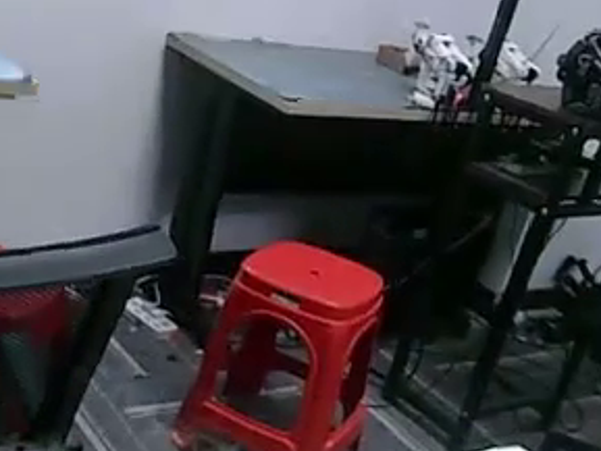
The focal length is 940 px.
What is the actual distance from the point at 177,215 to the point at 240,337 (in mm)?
688

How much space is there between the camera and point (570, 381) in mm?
2453

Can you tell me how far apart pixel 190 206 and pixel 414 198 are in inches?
29.75

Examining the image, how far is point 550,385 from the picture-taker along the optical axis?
273.3 cm

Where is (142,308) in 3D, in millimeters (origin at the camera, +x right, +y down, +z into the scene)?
(-443, 233, 2615)

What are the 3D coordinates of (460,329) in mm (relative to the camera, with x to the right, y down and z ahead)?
(478, 316, 2913)

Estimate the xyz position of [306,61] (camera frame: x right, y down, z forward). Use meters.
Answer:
(0.013, -0.451, 2.664)

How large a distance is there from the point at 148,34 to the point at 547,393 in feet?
4.816

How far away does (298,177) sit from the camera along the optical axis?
2755 mm

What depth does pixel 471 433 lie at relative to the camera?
93.26 inches

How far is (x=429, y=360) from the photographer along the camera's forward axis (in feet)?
8.825

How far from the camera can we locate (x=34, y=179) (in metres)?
2.500

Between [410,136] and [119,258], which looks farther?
[410,136]

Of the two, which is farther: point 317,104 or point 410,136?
point 410,136

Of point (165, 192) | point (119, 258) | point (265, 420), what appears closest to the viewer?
point (119, 258)

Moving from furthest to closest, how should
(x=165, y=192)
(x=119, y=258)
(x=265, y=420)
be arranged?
(x=165, y=192) → (x=265, y=420) → (x=119, y=258)

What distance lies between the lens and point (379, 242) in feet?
9.192

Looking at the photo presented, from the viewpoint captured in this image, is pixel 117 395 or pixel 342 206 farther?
pixel 342 206

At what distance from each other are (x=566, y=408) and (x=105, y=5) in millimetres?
1630

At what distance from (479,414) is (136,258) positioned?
1948 mm

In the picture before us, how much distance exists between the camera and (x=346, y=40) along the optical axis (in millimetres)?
2939

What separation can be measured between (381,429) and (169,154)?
996mm

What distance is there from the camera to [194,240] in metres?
2.660
